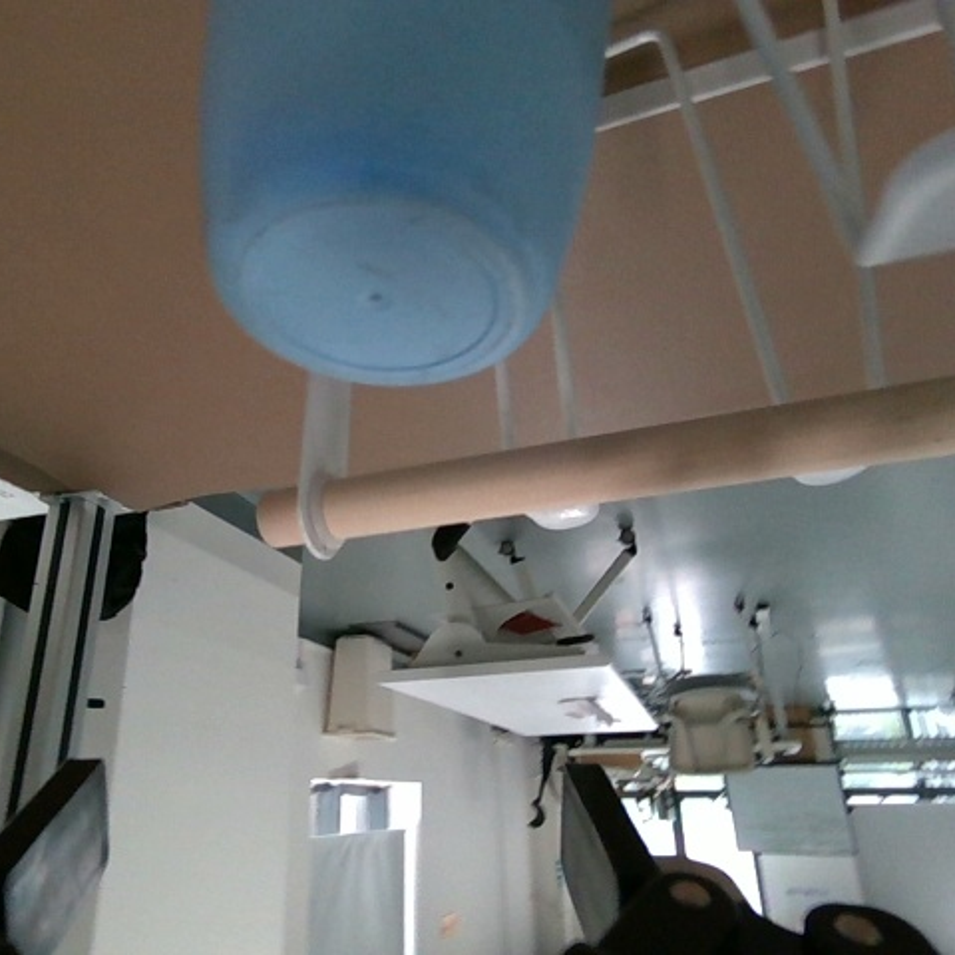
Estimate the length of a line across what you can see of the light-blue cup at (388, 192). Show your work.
Actual size ≈ 5.9 cm
Endpoints: (205, 192), (581, 192)
Size in pixels = 581 - 205 = 376 px
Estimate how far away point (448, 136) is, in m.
0.10
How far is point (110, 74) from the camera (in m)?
0.27
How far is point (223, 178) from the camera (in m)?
0.11
